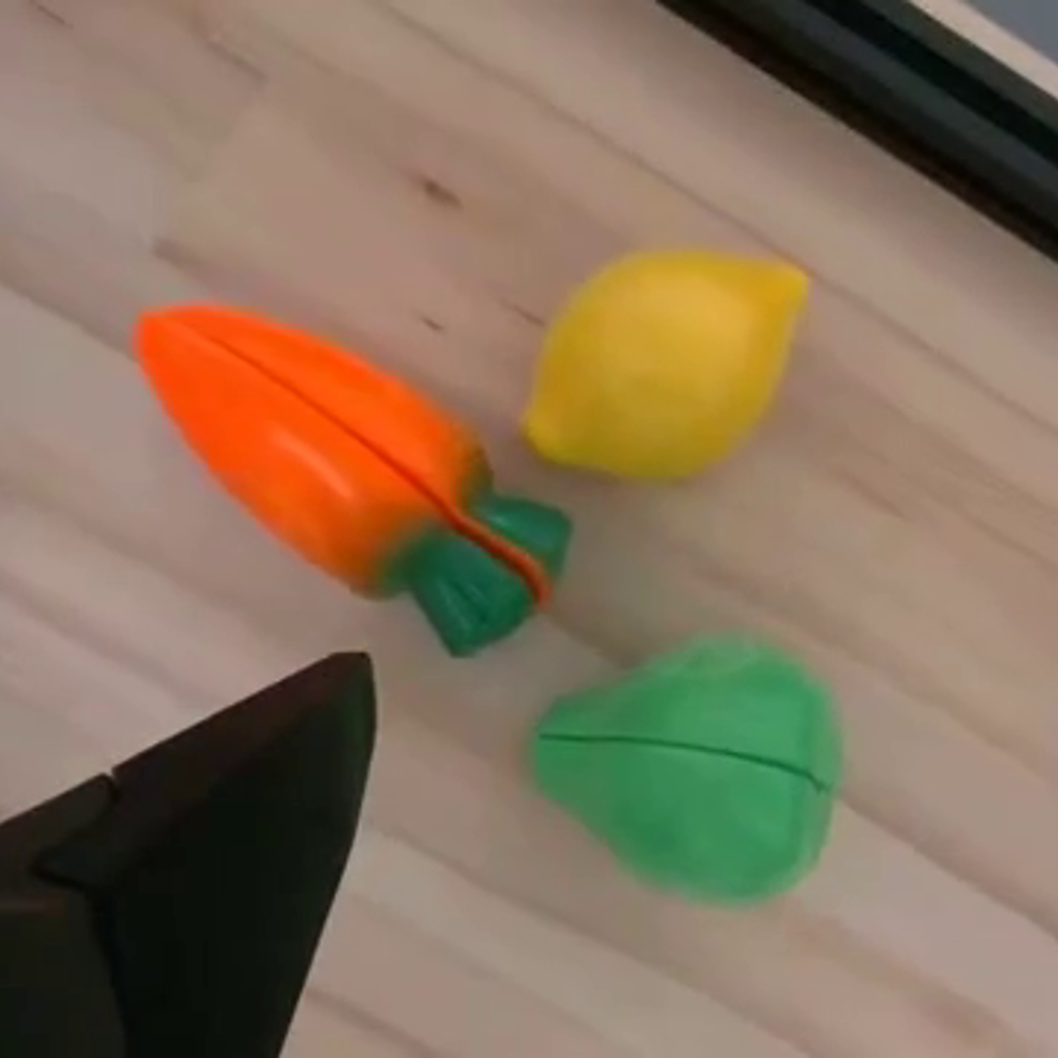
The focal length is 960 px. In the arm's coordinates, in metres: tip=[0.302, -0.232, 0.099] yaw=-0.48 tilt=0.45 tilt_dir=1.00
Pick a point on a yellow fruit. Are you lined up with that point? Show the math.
Yellow fruit: pixel (668, 336)
Spot straight below the gripper: (666, 672)
Offset right in the image: about -0.001 m
Offset up in the image: about 0.062 m
Image right, in the arm's axes = (cos(yaw), sin(yaw)) = (cos(-0.48), sin(-0.48)) = (0.887, -0.462)
Image up, in the arm's axes = (-sin(yaw), cos(yaw)) = (0.462, 0.887)
Move = offset right * image right + offset up * image up = -0.001 * (0.887, -0.462) + 0.062 * (0.462, 0.887) = (0.028, 0.055) m
Goal = tip + move = (0.302, -0.232) + (0.028, 0.055) = (0.330, -0.177) m
Length of the move = sqrt(0.028^2 + 0.055^2) = 0.062 m
Lined up (within 0.02 m)? 0.062 >= 0.02, so no
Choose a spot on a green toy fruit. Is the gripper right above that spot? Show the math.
Green toy fruit: pixel (686, 753)
Spot straight below the gripper: (666, 672)
Offset right in the image: about 0.003 m
Offset up in the image: about -0.014 m
Image right, in the arm's axes = (cos(yaw), sin(yaw)) = (cos(-0.48), sin(-0.48)) = (0.887, -0.462)
Image up, in the arm's axes = (-sin(yaw), cos(yaw)) = (0.462, 0.887)
Move = offset right * image right + offset up * image up = 0.003 * (0.887, -0.462) + (-0.014) * (0.462, 0.887) = (-0.004, -0.014) m
Goal = tip + move = (0.302, -0.232) + (-0.004, -0.014) = (0.298, -0.246) m
Length of the move = sqrt((-0.004)^2 + (-0.014)^2) = 0.015 m
Lined up (within 0.02 m)? 0.015 < 0.02, so yes
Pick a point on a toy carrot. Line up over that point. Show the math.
Toy carrot: pixel (354, 468)
Spot straight below the gripper: (666, 672)
Offset right in the image: about -0.057 m
Offset up in the image: about 0.037 m
Image right, in the arm's axes = (cos(yaw), sin(yaw)) = (cos(-0.48), sin(-0.48)) = (0.887, -0.462)
Image up, in the arm's axes = (-sin(yaw), cos(yaw)) = (0.462, 0.887)
Move = offset right * image right + offset up * image up = -0.057 * (0.887, -0.462) + 0.037 * (0.462, 0.887) = (-0.033, 0.059) m
Goal = tip + move = (0.302, -0.232) + (-0.033, 0.059) = (0.269, -0.173) m
Length of the move = sqrt((-0.033)^2 + 0.059^2) = 0.068 m
Lined up to begin with (within 0.02 m)? 0.068 >= 0.02, so no
